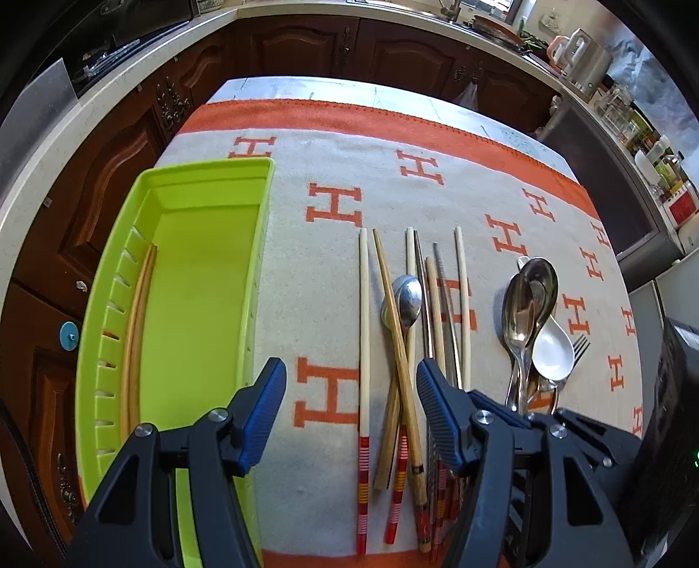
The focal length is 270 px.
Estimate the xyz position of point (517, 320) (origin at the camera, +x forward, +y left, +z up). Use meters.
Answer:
(0.185, -0.136, -0.020)

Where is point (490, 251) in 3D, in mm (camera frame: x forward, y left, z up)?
(224, -133, 42)

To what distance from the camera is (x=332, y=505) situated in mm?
133

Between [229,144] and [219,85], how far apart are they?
524 millimetres

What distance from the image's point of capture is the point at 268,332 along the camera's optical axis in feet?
0.561

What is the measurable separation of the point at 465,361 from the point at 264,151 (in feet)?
0.862

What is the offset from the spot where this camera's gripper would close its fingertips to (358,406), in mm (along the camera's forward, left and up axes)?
(31, -7, -36)

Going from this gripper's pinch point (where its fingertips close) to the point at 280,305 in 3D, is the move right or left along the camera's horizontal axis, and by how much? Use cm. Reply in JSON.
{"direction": "left", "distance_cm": 4.6}

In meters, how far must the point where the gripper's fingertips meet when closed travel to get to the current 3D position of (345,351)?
0.043

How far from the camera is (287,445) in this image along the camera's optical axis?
0.145 meters

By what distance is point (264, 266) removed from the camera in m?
0.188

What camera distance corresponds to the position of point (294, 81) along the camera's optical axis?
31.4cm

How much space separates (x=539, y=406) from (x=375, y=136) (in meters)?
0.320

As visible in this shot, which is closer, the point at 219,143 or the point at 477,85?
the point at 219,143

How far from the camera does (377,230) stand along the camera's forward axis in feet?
0.694

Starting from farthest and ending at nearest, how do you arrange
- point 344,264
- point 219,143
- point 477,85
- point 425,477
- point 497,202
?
point 477,85 > point 497,202 > point 219,143 > point 344,264 > point 425,477

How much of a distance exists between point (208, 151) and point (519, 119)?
104.3cm

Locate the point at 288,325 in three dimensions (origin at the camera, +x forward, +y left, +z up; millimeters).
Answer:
(175, 39, -20)

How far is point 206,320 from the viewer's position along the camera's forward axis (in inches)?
6.53

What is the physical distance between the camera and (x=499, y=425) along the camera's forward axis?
2.69 inches

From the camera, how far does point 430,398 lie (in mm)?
96

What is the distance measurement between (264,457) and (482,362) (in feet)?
0.552

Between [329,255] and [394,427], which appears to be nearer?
[394,427]

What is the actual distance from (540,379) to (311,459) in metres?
0.192

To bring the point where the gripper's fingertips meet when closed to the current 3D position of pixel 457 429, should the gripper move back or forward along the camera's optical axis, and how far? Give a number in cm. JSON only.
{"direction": "back", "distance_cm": 5.8}

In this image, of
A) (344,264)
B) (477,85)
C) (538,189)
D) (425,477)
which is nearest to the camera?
(425,477)

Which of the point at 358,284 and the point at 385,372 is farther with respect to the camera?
the point at 358,284
